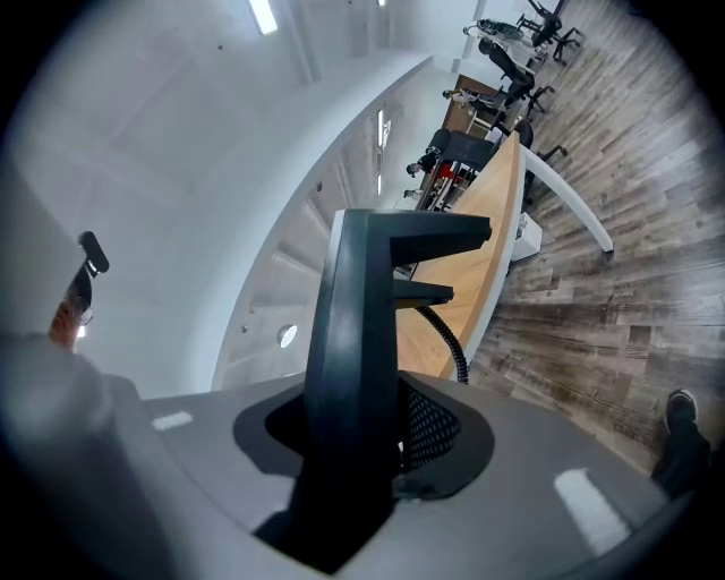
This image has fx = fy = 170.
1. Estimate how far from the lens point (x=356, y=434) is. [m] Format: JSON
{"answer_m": 0.065}
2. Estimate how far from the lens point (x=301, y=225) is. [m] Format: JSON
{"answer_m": 3.844}
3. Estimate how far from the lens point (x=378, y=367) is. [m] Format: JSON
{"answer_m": 0.078}
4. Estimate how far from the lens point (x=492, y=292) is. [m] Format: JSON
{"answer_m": 0.333}
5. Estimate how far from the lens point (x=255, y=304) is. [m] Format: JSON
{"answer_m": 3.530}
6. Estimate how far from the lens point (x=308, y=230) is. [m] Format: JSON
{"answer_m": 4.185}
